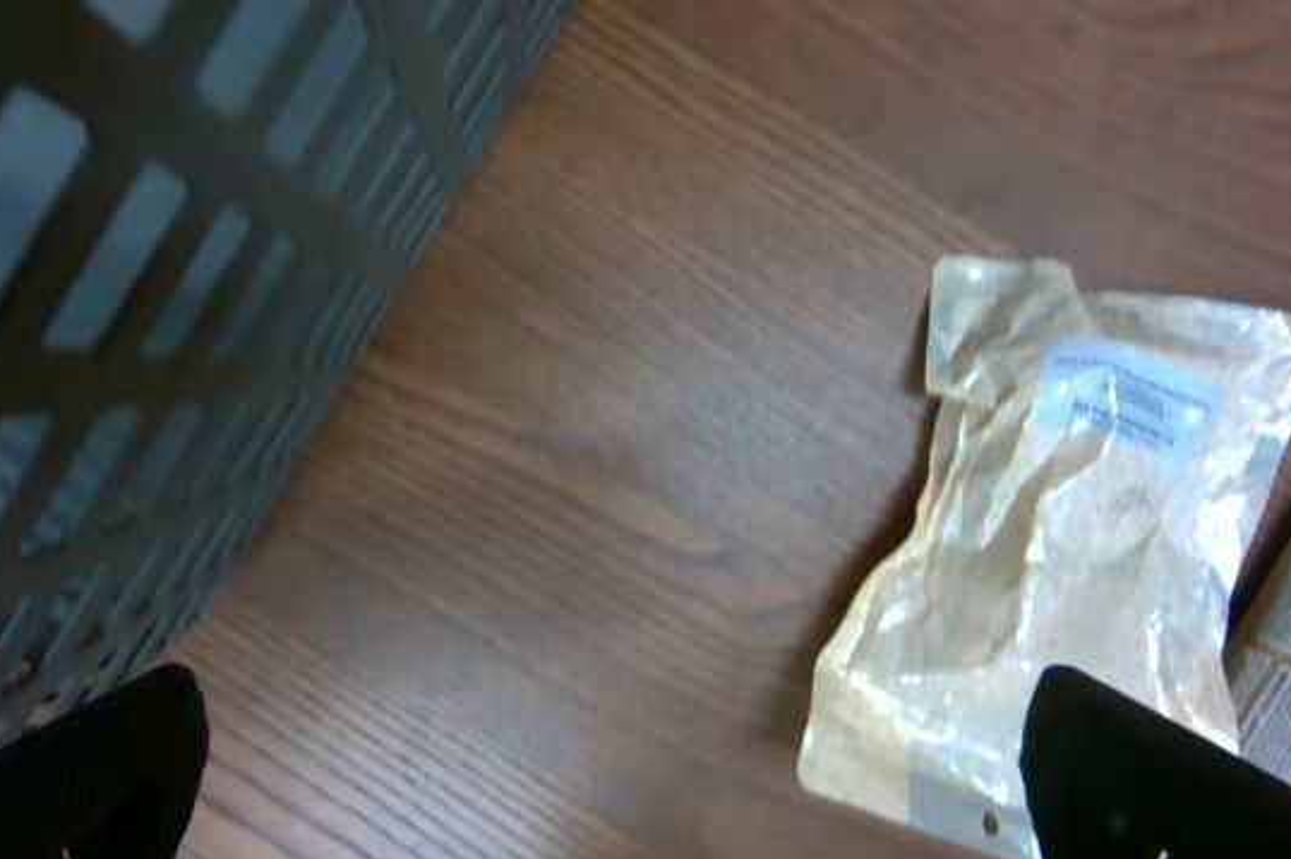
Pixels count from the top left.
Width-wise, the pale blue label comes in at 3.4 cm.
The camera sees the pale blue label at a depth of 28.0 cm.
